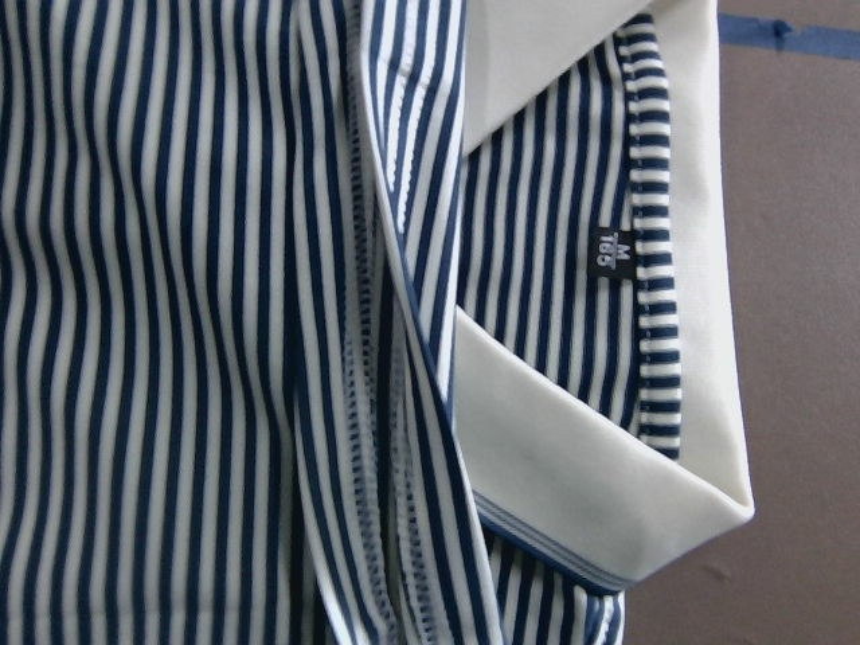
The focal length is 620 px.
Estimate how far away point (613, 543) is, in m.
0.160
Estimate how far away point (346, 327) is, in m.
0.155
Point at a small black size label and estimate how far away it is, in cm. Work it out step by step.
Pixel: (610, 245)
Edge pixels: (612, 229), (612, 277)
Apparent size = 277 - 229 = 48 px
Actual size ≈ 1.3 cm
Distance from the camera = focal length * actual size / apparent size = 620 * 1.3 / 48 = 16.8 cm
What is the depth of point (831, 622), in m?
0.179
